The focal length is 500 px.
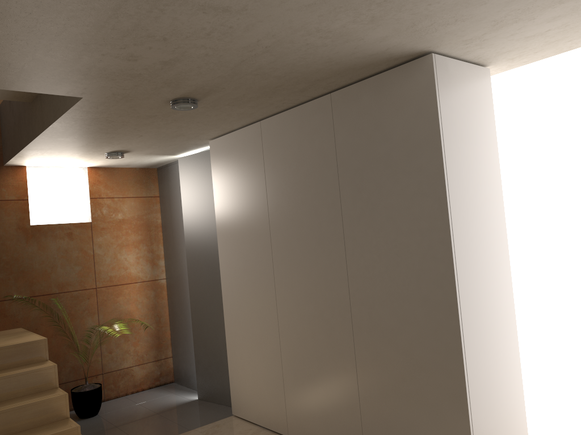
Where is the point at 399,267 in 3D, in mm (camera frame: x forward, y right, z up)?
(2973, 645, -297)

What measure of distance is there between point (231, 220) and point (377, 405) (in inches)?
77.8

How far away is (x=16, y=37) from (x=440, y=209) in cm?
218

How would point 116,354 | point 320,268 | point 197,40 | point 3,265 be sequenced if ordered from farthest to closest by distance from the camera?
point 116,354
point 3,265
point 320,268
point 197,40

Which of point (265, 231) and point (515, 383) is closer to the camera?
point (515, 383)

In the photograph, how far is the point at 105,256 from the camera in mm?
5491

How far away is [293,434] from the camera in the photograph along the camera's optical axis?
3.84 metres

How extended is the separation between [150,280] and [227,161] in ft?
7.07

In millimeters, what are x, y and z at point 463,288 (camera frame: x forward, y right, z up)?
(2730, 937, -383)

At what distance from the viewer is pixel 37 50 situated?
2264 millimetres

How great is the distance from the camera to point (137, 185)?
5789 mm

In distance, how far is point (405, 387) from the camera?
298cm

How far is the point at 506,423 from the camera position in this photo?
2.89m

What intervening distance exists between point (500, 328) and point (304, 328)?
4.44 feet

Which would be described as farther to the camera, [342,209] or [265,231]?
[265,231]

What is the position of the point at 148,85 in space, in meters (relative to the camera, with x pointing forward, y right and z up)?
(2.90, -0.82, 0.76)

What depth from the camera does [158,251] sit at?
589cm

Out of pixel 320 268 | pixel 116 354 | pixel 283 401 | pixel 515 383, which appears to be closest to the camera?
pixel 515 383

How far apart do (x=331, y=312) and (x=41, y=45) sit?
7.63 feet

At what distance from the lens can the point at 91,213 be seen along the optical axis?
214 inches

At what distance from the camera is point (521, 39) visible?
270 centimetres

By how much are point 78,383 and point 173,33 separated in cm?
426
